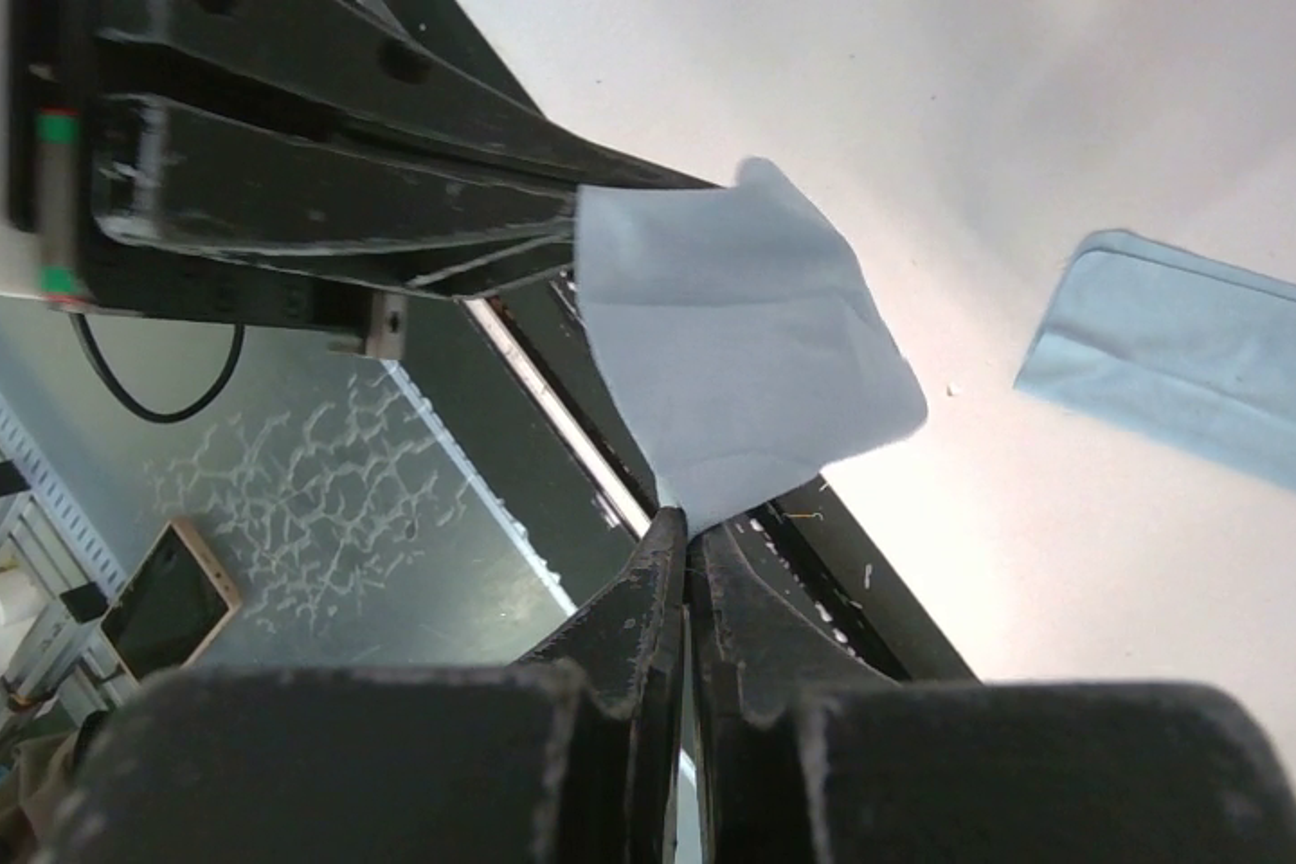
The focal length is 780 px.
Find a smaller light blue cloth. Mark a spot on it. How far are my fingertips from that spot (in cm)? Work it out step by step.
Where the fingertips would meet: at (686, 521), depth ~ 14.9 cm
Smaller light blue cloth: at (1269, 377), depth ~ 28.0 cm
Forward = object depth - fingertip depth = 28.0 - 14.9 = 13.1 cm
Right of the fingertips ~ 21.2 cm
Down from the fingertips ~ -3.7 cm
Straight-line distance = sqrt(forward**2 + right**2 + down**2) = sqrt(13.1**2 + 21.2**2 + (-3.7)**2) = 25.2 cm
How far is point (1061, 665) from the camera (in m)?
0.336
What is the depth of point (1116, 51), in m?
0.277
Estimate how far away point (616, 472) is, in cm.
40.1
